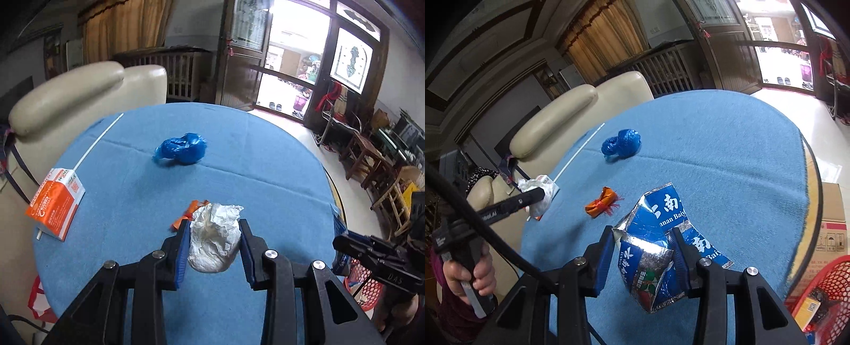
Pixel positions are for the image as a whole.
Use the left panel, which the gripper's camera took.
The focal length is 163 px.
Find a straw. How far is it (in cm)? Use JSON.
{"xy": [98, 139], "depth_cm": 42.2}
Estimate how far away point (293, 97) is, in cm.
237.1
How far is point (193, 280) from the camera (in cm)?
20.6
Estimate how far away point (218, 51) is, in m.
1.296
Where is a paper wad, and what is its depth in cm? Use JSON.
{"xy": [215, 236], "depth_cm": 10.9}
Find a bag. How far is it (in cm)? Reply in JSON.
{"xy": [182, 148], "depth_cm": 34.1}
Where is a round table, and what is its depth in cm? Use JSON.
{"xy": [239, 165], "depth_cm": 39.8}
